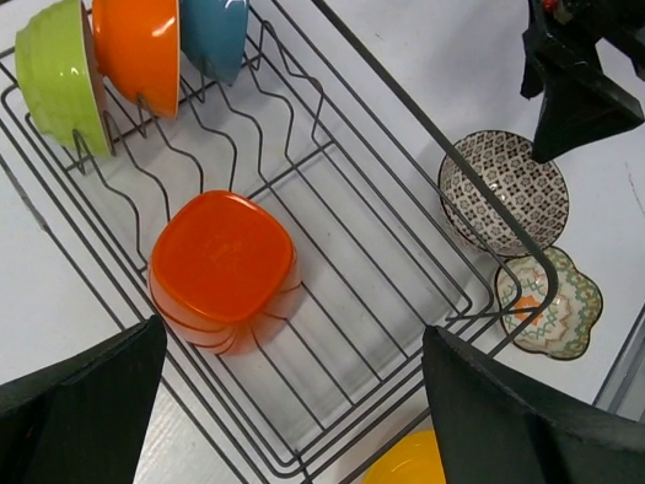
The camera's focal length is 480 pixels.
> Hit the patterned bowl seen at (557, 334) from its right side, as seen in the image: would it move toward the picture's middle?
yes
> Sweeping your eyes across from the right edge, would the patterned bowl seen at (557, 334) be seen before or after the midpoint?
before
